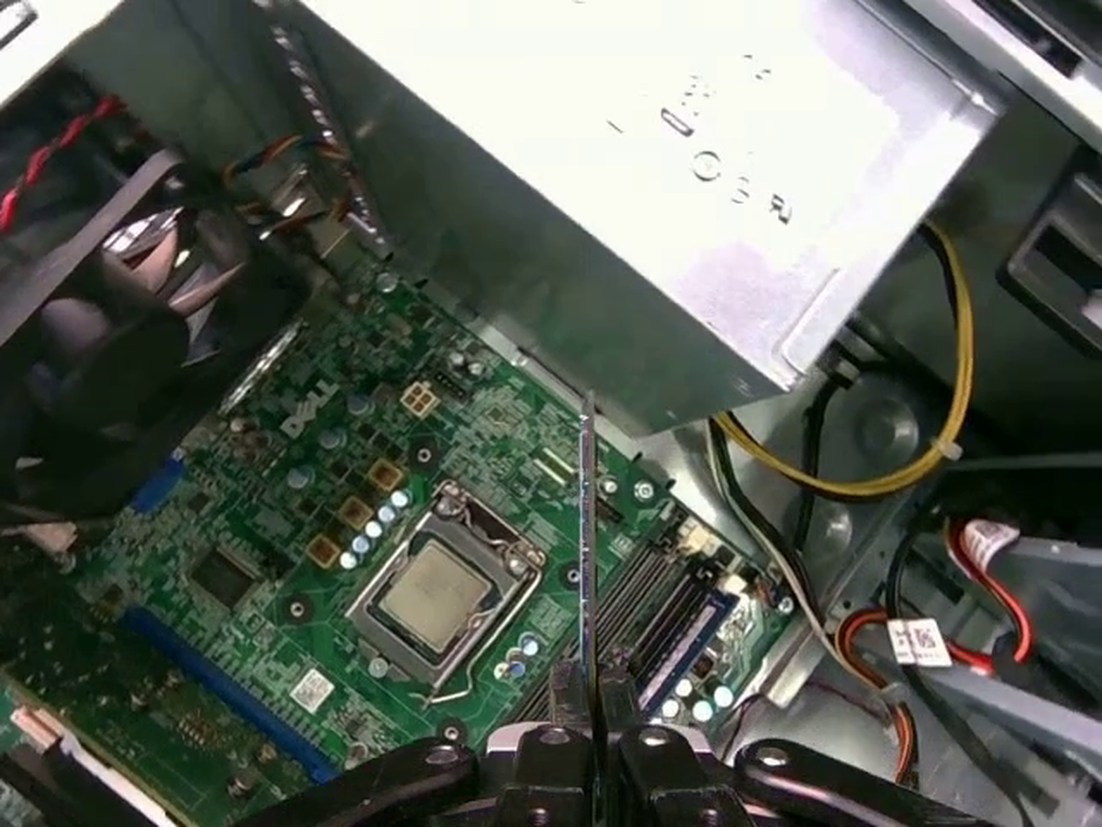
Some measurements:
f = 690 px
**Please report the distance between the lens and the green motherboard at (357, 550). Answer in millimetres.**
approximately 254 millimetres

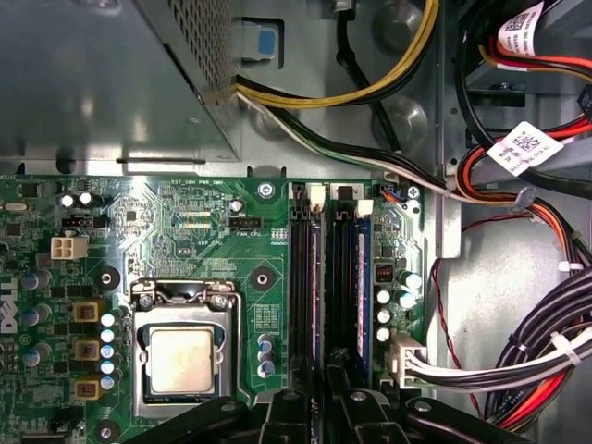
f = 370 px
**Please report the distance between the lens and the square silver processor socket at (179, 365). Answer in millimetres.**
approximately 172 millimetres

